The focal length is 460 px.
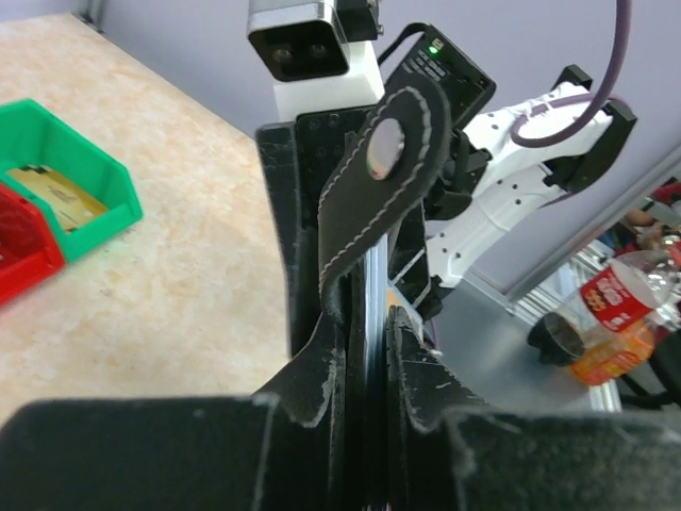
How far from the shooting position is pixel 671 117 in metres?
0.715

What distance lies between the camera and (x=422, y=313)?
624 mm

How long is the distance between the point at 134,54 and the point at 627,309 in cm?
105.8

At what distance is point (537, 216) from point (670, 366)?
1843mm

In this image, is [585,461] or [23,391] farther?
[23,391]

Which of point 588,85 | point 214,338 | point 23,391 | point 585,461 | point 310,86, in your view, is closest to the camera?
point 585,461

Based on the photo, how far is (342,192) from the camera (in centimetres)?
11.5

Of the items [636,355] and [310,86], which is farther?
[636,355]

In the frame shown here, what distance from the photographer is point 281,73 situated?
23.8 cm

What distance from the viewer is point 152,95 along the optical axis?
83.1cm

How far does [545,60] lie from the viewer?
72.9 cm

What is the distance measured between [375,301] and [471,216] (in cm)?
49.8

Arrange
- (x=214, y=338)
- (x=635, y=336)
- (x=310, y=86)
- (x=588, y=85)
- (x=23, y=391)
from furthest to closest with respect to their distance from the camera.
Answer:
(x=635, y=336) → (x=214, y=338) → (x=588, y=85) → (x=23, y=391) → (x=310, y=86)

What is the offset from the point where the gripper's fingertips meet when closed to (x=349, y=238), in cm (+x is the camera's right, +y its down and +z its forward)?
(-0.7, -2.3, -4.4)

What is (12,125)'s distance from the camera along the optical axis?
1.812ft

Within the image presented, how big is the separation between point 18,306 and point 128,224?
15.3cm

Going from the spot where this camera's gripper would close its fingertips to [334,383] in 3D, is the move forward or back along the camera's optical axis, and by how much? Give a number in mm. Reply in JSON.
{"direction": "back", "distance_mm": 53}

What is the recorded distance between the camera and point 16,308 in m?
0.483

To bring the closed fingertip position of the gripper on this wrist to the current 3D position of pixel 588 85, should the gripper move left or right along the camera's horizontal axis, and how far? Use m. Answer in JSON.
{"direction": "right", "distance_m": 0.256}

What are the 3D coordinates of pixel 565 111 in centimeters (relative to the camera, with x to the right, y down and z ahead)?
(22.2, -14.2, 43.7)

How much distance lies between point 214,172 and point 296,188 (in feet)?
1.909

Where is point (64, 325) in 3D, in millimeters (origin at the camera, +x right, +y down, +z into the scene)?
(-288, 73, 496)

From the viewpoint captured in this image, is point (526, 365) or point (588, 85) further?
point (526, 365)

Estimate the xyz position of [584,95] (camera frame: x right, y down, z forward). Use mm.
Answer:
(248, -163, 449)

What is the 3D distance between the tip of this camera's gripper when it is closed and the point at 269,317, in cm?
50.3

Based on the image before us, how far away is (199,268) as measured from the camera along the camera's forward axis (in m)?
0.632

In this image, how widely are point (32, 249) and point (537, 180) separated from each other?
56.3cm
